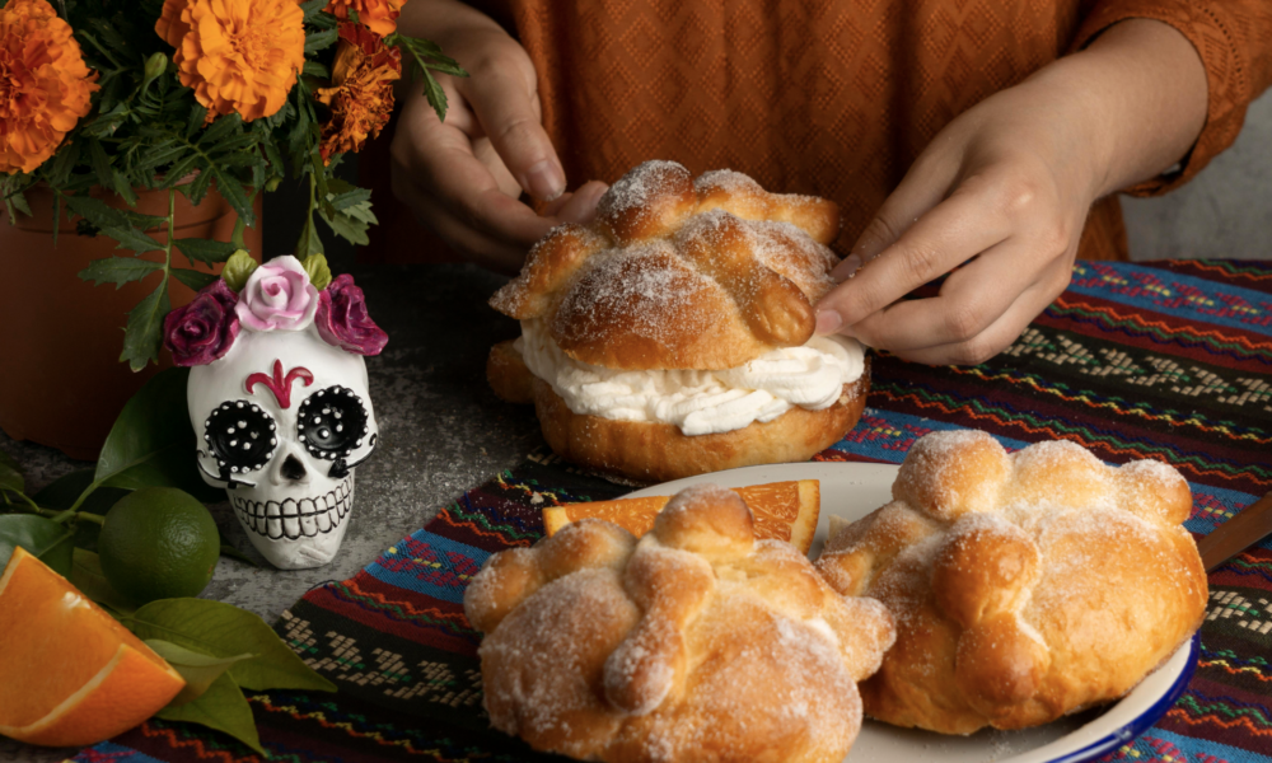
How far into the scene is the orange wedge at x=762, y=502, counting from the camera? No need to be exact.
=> Around 50 centimetres.
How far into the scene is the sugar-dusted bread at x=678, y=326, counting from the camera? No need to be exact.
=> Around 53 centimetres.
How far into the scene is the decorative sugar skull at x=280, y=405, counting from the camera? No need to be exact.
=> Around 47 centimetres.
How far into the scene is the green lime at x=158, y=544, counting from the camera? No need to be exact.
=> Around 45 centimetres.
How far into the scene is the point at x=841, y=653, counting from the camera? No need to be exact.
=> Around 40 centimetres.
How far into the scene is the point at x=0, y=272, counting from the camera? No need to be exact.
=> Around 52 centimetres.
